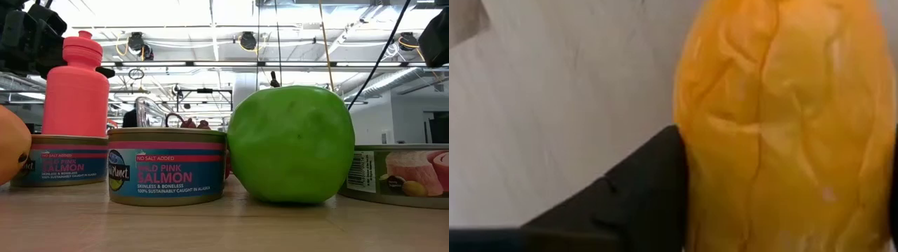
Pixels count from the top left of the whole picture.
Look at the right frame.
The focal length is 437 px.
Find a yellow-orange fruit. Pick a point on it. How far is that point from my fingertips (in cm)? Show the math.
Where the fingertips would meet: at (779, 138), depth ≈ 10.9 cm
Yellow-orange fruit: at (785, 102), depth ≈ 8.1 cm
Ahead = object depth − fingertip depth = 8.1 − 10.9 = -2.8 cm
Right of the fingertips ≈ -0.2 cm
Down from the fingertips ≈ -1.1 cm
Straight-line distance = √(ahead² + right² + down²) = √((-2.8)² + (-0.2)² + (-1.1)²) = 3.0 cm
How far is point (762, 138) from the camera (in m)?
0.08
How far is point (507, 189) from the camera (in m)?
0.15
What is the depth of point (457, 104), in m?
0.14
